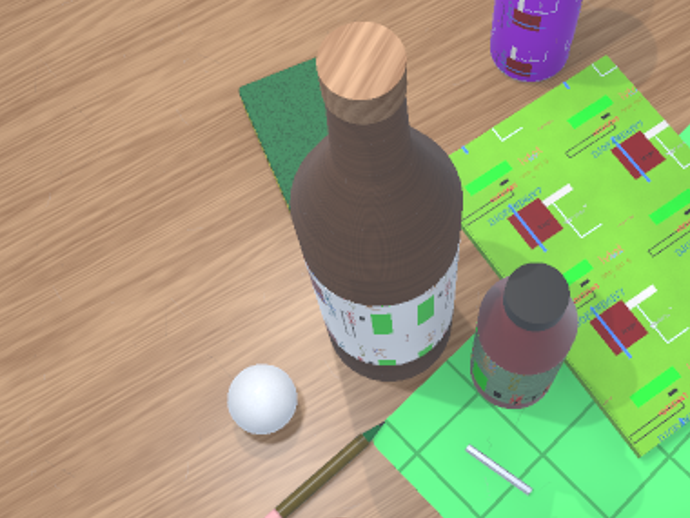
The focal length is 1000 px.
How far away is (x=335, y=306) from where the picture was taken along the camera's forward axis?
19.06 inches

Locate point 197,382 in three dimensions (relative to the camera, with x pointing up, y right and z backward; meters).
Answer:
(-0.074, -0.089, -0.609)

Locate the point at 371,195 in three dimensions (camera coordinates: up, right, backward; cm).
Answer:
(2.5, 1.0, -39.0)

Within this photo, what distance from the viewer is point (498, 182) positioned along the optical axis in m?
0.629

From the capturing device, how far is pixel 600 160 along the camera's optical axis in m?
0.629

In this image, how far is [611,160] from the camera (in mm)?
628

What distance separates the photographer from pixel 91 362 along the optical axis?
618 millimetres

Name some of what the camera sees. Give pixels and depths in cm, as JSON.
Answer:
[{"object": "ball", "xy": [262, 398], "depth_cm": 56.2}, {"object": "bottle", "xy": [378, 213], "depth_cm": 39.7}]

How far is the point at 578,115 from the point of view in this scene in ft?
2.102

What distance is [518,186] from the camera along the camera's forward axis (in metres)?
0.627

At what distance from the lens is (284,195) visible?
24.47 inches
